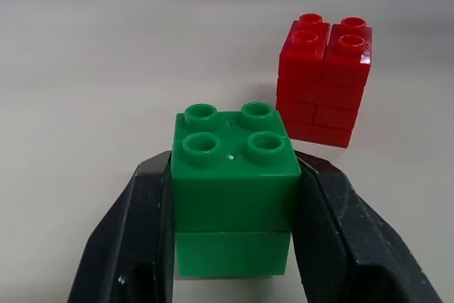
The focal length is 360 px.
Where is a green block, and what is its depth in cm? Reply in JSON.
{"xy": [235, 184], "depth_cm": 8.1}
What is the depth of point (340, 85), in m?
0.12
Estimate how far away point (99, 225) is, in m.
0.07
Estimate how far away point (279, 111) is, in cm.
13.5
